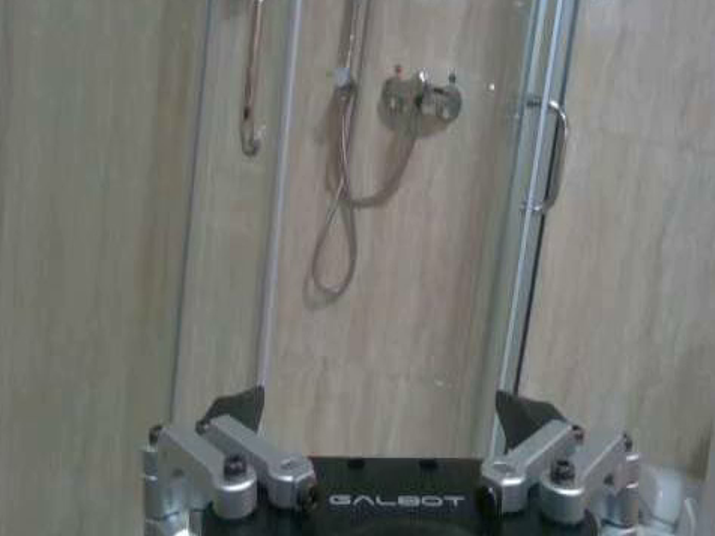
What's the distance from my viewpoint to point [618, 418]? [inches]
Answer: approx. 47.8 inches
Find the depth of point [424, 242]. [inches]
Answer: approx. 50.5 inches
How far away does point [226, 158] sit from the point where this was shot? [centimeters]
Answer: approx. 54.4 centimeters
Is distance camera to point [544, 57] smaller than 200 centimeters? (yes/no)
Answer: yes
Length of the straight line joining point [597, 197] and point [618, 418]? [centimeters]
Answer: approx. 41.2 centimeters
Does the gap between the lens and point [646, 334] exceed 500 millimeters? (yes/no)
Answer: yes
